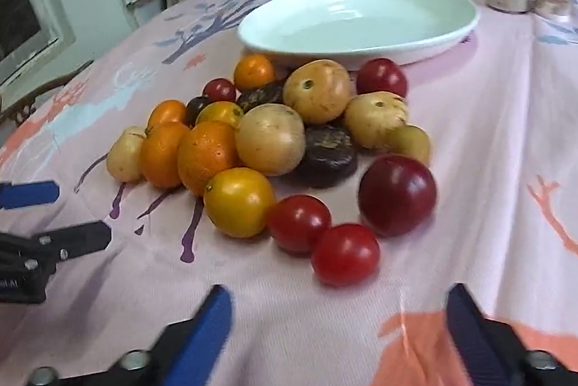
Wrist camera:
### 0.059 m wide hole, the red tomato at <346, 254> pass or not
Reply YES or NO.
YES

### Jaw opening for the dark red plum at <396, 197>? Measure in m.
around 0.040 m

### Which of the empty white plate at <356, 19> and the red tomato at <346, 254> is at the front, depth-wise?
the red tomato

